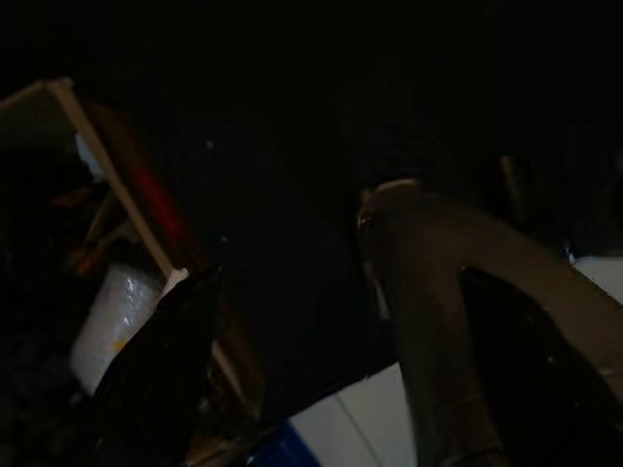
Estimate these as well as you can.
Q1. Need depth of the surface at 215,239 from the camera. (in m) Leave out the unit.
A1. 0.380

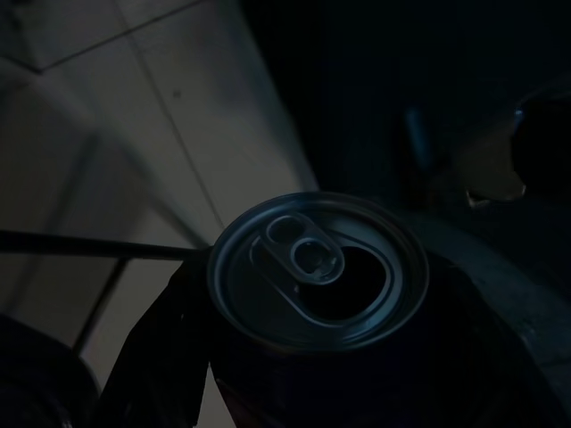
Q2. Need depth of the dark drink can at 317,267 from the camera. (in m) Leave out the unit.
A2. 0.076

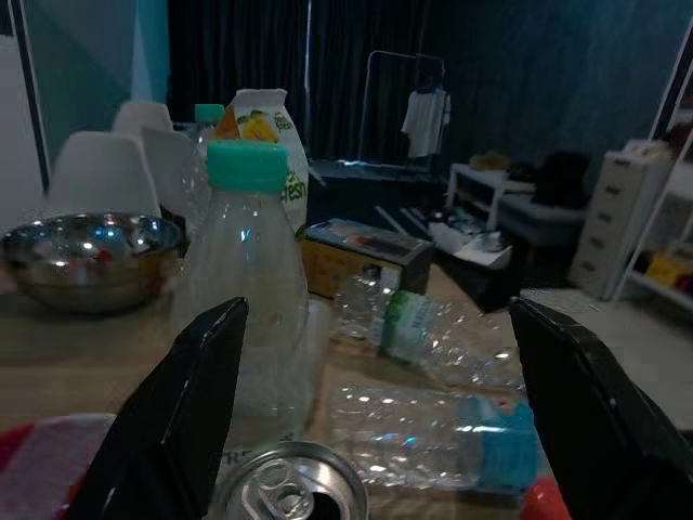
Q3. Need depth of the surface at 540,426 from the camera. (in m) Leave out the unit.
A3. 0.090

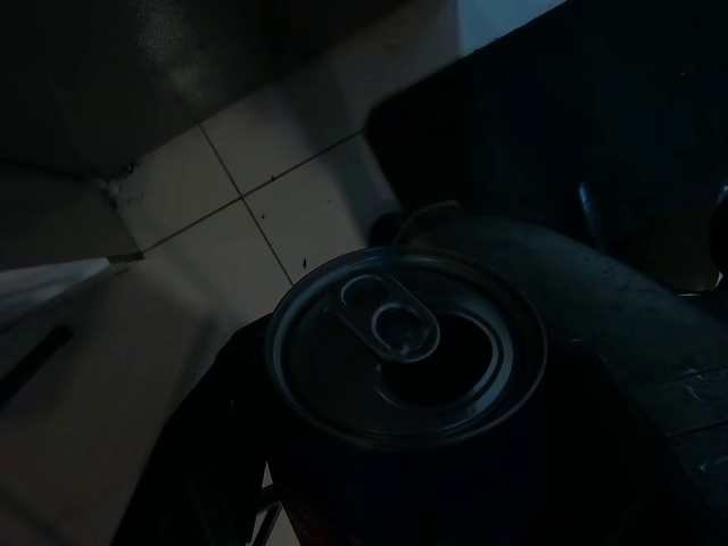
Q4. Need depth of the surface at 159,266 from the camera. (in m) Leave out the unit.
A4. 0.563

